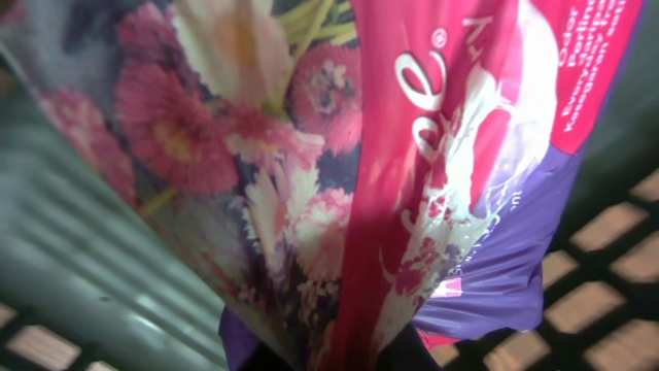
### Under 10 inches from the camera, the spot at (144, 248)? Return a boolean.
true

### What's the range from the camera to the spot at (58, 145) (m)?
I'd say 0.150 meters.

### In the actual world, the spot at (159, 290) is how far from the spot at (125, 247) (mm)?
Roughly 30 millimeters in a straight line.

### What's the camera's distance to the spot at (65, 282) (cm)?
Estimated at 17.8 centimeters.

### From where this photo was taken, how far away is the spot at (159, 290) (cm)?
That's 18.4 centimeters.

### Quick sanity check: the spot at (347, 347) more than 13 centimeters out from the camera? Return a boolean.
false

